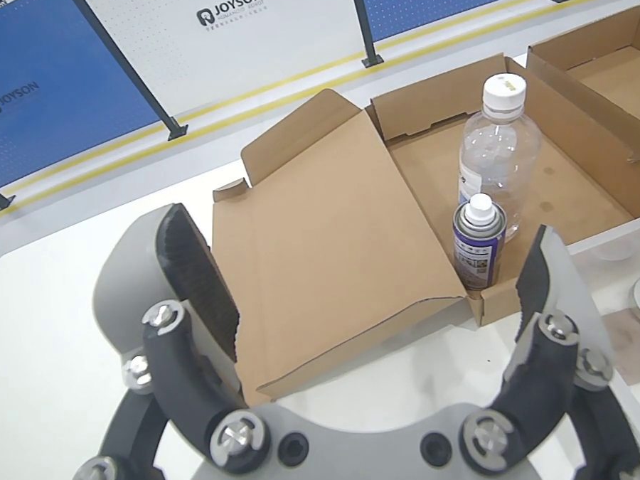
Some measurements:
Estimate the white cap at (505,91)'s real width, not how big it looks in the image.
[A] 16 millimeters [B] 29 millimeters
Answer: B
